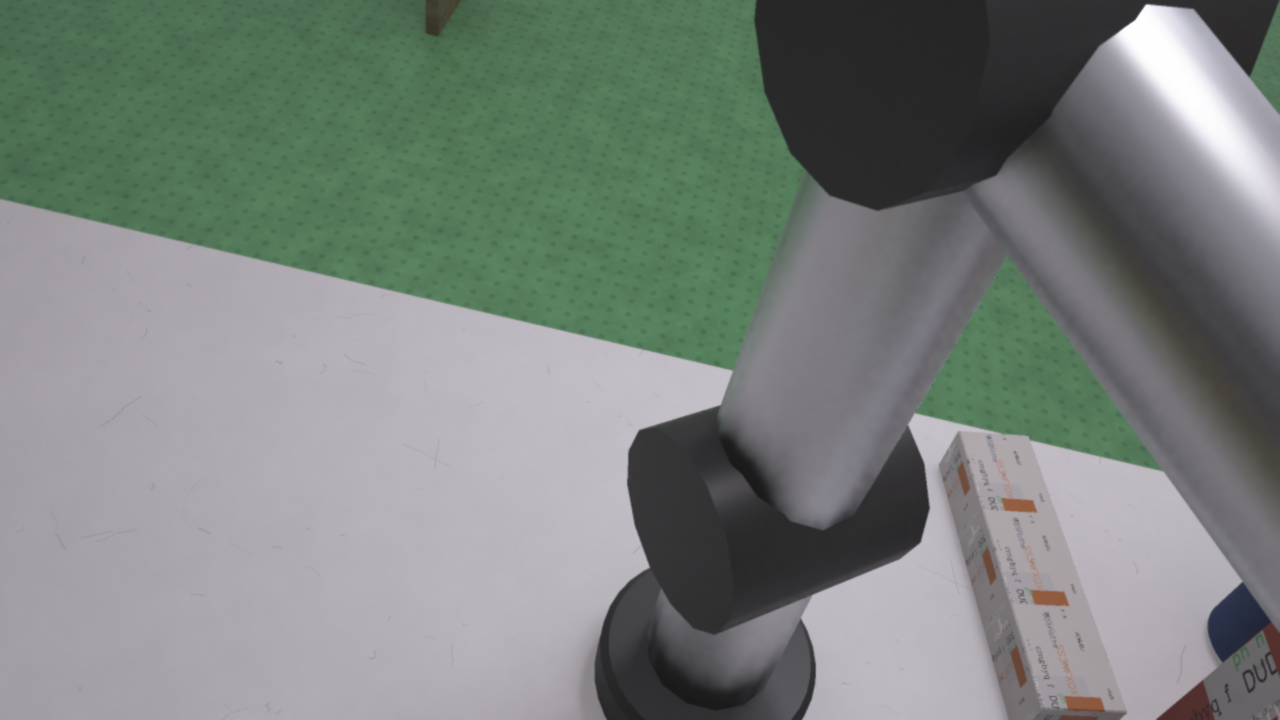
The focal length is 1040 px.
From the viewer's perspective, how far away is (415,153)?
2.118 m

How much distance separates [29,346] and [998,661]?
615 millimetres

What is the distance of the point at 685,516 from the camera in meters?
0.407

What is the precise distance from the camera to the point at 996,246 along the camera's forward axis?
0.291 m

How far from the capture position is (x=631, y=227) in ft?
6.750

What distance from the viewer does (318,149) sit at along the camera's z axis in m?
2.081

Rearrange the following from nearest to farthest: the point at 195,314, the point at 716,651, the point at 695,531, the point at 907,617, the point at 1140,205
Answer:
the point at 1140,205 < the point at 695,531 < the point at 716,651 < the point at 907,617 < the point at 195,314

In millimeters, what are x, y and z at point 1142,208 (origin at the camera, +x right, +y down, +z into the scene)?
(110, -33, 226)

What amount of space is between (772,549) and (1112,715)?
0.278 m

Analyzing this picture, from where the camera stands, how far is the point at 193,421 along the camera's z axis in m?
0.628

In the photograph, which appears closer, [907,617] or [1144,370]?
[1144,370]

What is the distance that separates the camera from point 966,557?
637 mm

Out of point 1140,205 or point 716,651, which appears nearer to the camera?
point 1140,205

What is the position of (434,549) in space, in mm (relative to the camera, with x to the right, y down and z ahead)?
(-117, 108, 592)

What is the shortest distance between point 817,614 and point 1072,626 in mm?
139

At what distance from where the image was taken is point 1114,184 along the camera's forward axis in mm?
228

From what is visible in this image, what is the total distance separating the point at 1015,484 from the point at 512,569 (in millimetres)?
311

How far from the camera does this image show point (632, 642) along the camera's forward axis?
53.2cm

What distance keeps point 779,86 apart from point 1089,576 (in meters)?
0.485

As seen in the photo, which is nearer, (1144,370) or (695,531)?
(1144,370)

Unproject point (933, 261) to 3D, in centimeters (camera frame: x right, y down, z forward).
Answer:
(8.2, -2.8, 29.0)

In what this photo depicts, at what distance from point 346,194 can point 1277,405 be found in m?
1.944

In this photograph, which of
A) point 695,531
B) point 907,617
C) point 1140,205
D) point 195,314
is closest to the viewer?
point 1140,205
